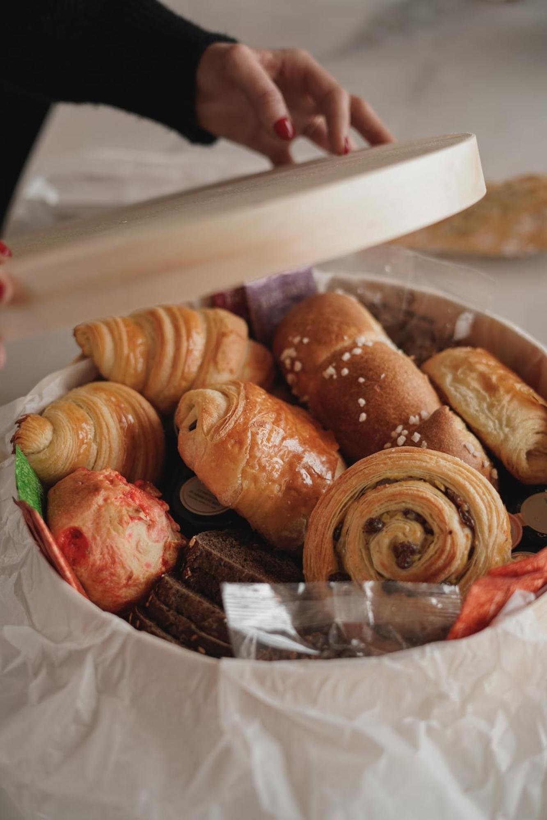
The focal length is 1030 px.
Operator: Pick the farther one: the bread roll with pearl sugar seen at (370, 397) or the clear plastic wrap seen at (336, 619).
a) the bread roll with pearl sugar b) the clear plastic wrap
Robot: a) the bread roll with pearl sugar
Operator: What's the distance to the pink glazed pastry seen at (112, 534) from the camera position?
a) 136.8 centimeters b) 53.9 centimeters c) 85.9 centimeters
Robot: b) 53.9 centimeters
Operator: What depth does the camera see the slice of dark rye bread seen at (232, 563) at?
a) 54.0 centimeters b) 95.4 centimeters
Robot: a) 54.0 centimeters
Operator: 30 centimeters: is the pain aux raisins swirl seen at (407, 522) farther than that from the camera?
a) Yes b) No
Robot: a) Yes
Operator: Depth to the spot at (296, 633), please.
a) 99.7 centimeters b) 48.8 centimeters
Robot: b) 48.8 centimeters
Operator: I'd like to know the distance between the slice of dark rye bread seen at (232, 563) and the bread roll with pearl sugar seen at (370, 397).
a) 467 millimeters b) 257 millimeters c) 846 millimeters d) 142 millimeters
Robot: d) 142 millimeters
